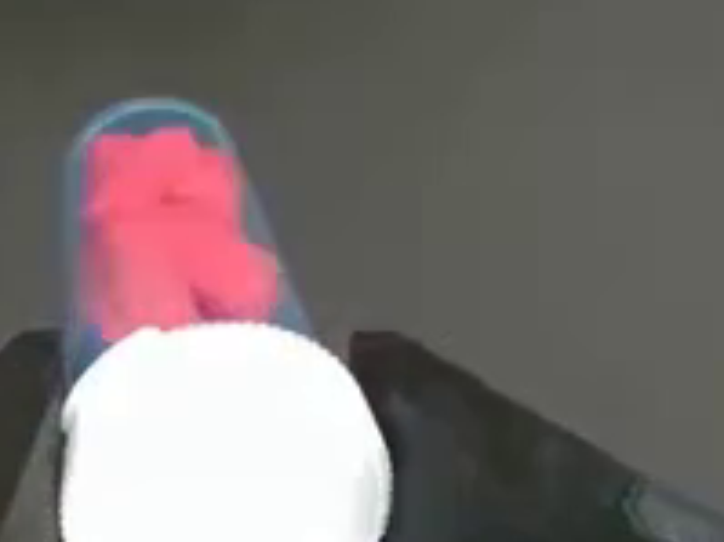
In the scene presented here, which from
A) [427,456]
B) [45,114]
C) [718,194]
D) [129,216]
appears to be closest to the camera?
[427,456]

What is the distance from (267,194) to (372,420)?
0.391 feet

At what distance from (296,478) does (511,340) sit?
0.144 m

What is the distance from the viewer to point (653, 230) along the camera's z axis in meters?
0.226

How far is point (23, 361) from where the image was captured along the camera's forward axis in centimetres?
9.5

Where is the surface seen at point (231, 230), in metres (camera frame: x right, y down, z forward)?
(-0.013, -0.004, 0.117)

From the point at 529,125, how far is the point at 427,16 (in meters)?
0.027

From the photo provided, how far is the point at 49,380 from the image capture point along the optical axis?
92 millimetres

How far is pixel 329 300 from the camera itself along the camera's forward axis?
0.723ft

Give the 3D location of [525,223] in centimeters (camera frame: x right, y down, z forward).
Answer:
(2.8, -0.9, 22.1)

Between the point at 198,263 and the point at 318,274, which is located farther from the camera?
the point at 318,274

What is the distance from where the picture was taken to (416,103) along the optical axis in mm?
208

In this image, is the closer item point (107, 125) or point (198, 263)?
point (198, 263)

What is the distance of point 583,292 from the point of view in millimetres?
229

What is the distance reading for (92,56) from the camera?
194mm

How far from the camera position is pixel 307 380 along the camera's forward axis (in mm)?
88

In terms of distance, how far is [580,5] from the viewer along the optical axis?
0.207 m

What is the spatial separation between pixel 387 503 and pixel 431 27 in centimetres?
12.4

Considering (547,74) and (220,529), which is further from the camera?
(547,74)

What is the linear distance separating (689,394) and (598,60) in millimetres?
70

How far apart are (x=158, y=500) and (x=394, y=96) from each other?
0.427 feet

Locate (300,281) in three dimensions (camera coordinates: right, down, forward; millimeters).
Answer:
(-12, 2, 218)

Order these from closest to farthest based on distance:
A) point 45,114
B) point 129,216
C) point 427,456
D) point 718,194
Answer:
point 427,456 < point 129,216 < point 45,114 < point 718,194
